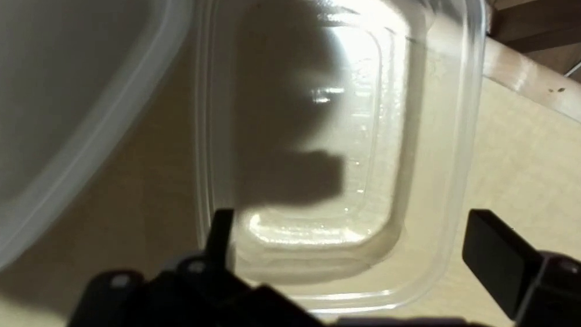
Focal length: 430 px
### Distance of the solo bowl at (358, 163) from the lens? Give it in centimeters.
29.4 centimeters.

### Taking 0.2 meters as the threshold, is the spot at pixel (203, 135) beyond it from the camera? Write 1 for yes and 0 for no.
1

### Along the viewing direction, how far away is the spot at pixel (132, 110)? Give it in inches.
7.6 inches.

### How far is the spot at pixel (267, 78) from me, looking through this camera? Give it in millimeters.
270 millimeters.

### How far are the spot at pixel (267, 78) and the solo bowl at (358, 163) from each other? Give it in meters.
0.084 meters.

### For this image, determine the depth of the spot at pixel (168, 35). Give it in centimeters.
18.8 centimeters.

